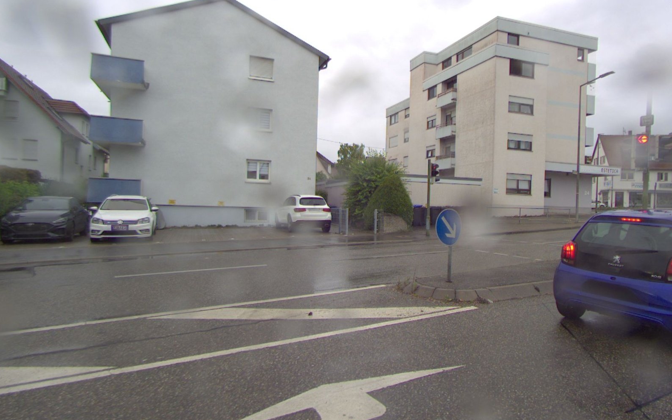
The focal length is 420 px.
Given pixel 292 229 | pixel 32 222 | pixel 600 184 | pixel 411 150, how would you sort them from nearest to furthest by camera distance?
pixel 32 222, pixel 292 229, pixel 411 150, pixel 600 184

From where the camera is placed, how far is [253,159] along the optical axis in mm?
22244

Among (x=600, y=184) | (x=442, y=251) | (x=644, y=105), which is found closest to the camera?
(x=442, y=251)

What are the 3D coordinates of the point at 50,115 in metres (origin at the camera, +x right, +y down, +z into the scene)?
(-21.69, -6.90, 32.35)

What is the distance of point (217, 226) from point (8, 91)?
23172 mm

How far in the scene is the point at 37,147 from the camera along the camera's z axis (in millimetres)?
32645

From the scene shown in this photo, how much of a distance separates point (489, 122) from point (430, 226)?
90.2ft

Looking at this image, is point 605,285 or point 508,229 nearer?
point 605,285

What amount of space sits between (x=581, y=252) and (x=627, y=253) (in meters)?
0.49

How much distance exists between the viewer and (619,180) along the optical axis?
227ft

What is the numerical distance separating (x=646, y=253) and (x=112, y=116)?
20.2 metres

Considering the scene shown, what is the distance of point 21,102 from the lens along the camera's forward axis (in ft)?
106

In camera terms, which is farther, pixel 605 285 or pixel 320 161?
pixel 320 161

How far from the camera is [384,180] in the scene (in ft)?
63.1

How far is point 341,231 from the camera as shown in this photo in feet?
59.7

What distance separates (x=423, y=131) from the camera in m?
41.0

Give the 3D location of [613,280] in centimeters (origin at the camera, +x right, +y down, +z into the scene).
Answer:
(311, 76, 461)

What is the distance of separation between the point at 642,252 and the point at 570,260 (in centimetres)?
77

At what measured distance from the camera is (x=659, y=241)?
4.39m

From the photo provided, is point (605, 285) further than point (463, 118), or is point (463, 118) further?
point (463, 118)

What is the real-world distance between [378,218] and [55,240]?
11824mm

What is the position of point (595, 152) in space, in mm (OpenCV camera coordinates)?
(47487, -10080, 74772)

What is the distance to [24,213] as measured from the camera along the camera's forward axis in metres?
12.6
